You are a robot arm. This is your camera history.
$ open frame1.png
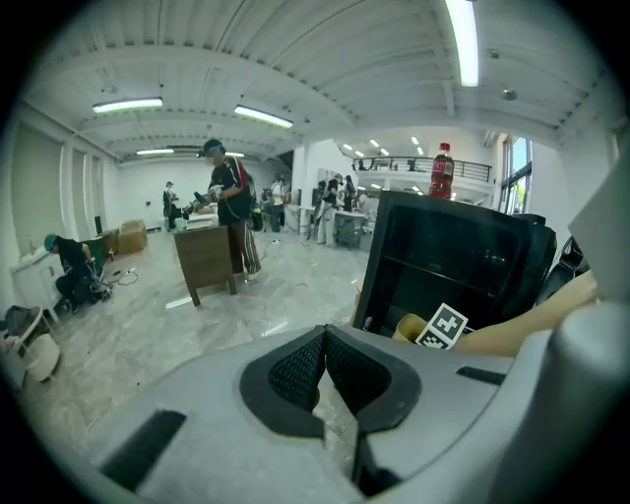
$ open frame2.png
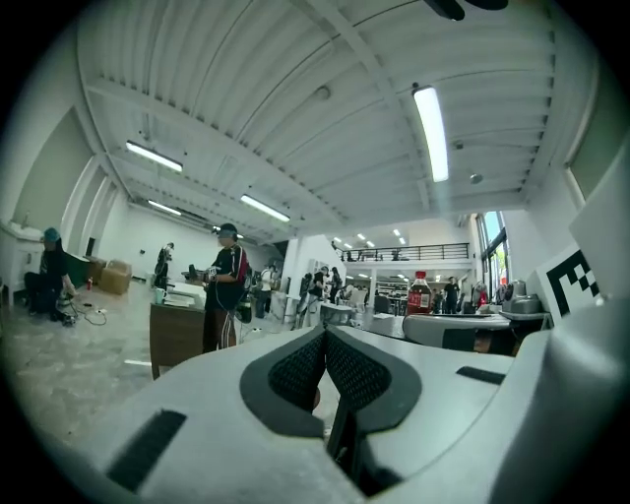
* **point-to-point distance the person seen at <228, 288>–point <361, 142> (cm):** 227.9
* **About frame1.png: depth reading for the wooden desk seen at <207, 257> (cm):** 116.8
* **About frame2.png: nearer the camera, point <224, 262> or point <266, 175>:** point <224, 262>
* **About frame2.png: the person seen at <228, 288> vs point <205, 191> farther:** point <205, 191>
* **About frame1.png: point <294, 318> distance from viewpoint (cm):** 127.3
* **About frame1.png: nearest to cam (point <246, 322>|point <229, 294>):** point <246, 322>
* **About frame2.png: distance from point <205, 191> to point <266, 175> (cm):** 190.8
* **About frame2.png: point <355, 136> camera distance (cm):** 149.3
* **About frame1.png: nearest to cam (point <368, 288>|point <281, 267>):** point <368, 288>
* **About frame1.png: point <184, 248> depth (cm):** 100.6
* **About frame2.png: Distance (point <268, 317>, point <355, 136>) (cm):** 429.8
